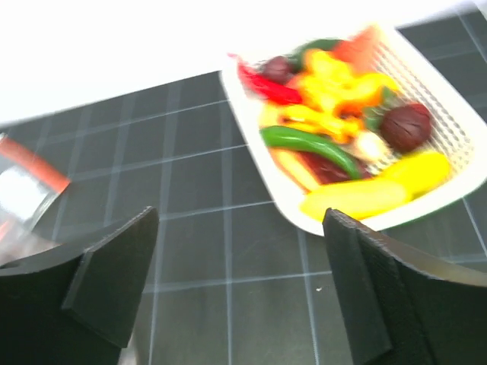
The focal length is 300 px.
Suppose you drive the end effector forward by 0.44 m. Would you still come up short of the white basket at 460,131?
Nope.
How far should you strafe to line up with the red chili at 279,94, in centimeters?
Best guess: 5.4 cm right.
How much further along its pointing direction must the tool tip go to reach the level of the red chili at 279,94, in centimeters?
About 30.7 cm, forward only.
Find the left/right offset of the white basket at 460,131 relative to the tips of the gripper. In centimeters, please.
Roughly 24.7 cm right.
